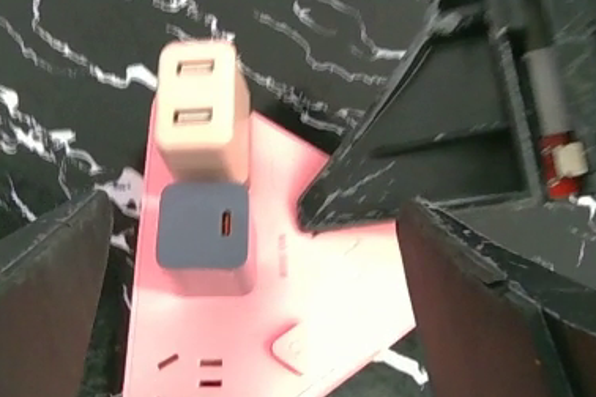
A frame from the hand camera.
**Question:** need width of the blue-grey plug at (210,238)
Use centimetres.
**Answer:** 2.8 cm.

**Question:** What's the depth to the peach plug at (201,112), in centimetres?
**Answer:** 19.3 cm.

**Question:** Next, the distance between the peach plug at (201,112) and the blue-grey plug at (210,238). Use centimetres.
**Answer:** 3.9 cm.

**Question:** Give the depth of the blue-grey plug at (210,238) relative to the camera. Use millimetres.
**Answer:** 186 mm.

